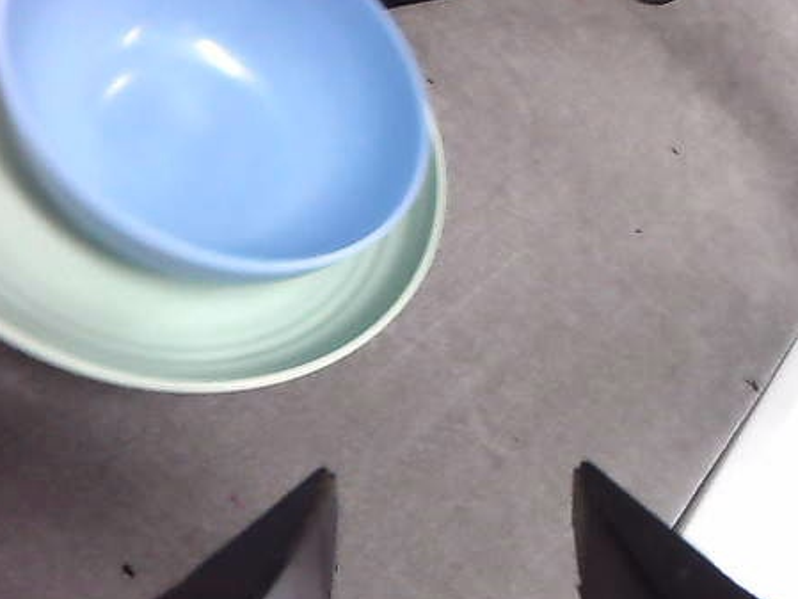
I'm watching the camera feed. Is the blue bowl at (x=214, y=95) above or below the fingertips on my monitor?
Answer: Above.
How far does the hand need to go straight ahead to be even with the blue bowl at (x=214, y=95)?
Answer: Approx. 24 centimetres.
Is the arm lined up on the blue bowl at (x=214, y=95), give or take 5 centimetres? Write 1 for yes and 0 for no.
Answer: 0
